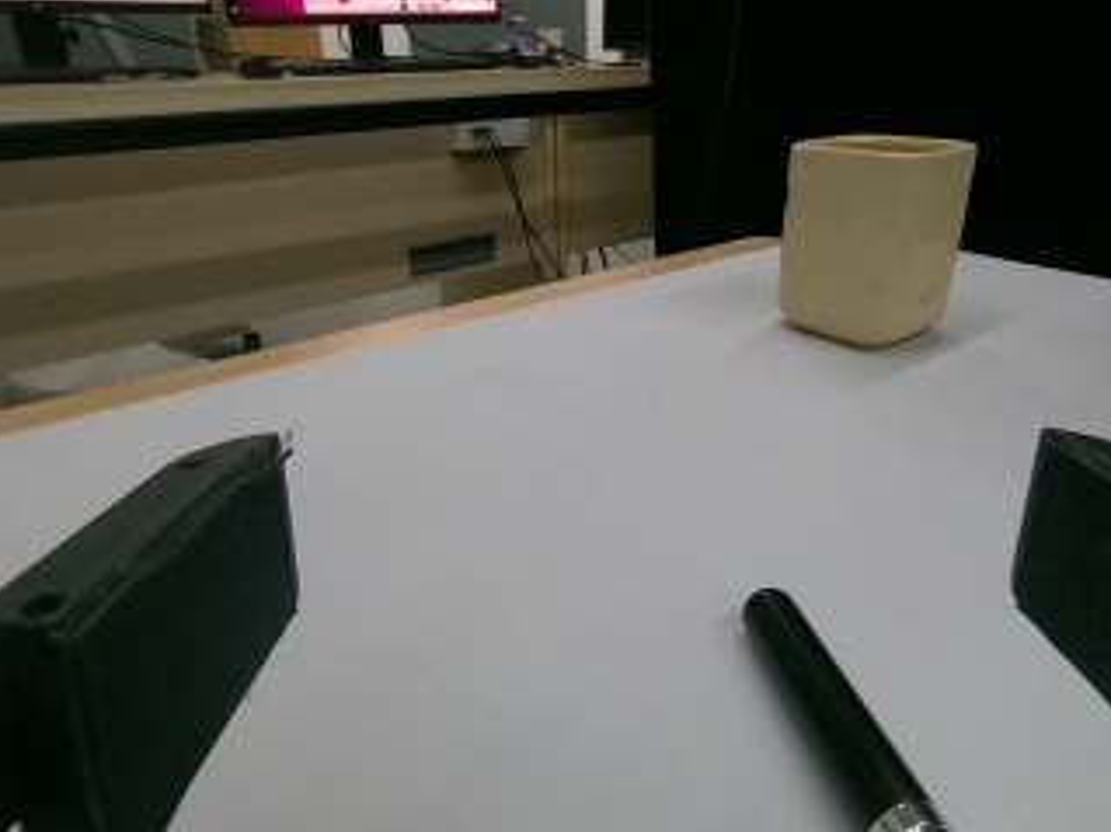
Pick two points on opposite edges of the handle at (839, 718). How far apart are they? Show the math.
Real size ≈ 1.4 cm
Edge pixels: (816, 733), (863, 704)
Size in pixels = √((863 − 816)² + (733 − 704)²) = 55 px
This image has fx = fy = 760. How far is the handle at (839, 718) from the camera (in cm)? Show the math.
Distance from the camera = focal length × real size ÷ size in pixels = 760 × 1.4 ÷ 55 = 19.3 cm
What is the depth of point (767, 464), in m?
0.324
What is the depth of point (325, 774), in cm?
18.7
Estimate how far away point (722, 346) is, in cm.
45.1
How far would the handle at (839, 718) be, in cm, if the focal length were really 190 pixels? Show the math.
Distance from the camera = focal length × real size ÷ size in pixels = 190 × 1.4 ÷ 55 = 4.8 cm
